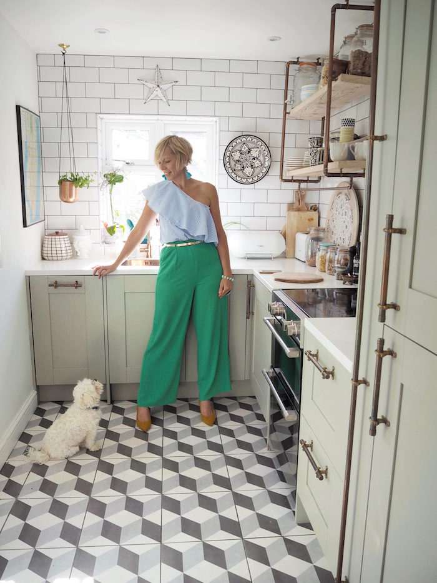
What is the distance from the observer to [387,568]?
1.29m

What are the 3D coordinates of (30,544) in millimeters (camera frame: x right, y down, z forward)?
(-756, 1016, 2016)

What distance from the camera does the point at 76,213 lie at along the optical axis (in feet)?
11.9

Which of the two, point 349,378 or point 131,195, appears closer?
point 349,378

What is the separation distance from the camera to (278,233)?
11.9ft

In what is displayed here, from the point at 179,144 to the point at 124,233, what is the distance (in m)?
1.12

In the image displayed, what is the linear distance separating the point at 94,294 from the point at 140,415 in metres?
0.81

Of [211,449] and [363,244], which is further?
[211,449]

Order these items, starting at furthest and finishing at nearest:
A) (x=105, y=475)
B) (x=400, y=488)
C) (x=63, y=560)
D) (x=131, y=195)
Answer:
1. (x=131, y=195)
2. (x=105, y=475)
3. (x=63, y=560)
4. (x=400, y=488)

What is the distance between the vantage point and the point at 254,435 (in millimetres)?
2902

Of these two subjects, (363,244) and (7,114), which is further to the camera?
(7,114)

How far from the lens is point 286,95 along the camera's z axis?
3.48 meters

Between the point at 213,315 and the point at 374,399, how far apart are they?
1.74m

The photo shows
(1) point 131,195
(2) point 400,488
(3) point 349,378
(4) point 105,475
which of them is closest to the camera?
(2) point 400,488

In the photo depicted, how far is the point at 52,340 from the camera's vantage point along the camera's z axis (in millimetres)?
3215

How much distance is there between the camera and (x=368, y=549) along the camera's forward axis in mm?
1412

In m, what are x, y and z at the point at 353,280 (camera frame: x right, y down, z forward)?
(0.71, -0.06, 2.65)

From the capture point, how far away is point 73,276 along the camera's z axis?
10.3 feet

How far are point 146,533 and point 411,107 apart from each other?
6.12 feet

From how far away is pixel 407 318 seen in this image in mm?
1166

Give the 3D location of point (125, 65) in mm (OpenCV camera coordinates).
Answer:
(-641, -1559, 3471)

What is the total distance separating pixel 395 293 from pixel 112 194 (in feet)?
9.53

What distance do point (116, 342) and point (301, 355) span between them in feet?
5.13
